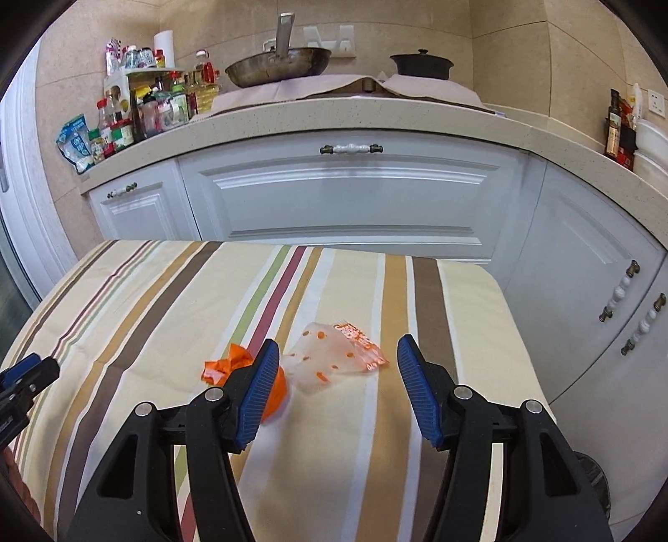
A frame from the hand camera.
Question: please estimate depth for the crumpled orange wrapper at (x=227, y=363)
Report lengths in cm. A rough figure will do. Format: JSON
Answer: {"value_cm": 16}

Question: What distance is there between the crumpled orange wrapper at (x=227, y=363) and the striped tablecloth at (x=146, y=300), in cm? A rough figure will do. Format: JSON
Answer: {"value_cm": 19}

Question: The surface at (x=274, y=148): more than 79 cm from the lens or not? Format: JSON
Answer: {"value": false}

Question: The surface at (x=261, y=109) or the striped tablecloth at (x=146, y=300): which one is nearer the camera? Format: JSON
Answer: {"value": "striped tablecloth at (x=146, y=300)"}

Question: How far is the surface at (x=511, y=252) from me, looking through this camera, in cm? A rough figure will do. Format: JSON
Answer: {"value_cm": 55}

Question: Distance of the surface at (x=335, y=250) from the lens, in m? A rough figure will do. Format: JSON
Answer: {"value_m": 0.31}

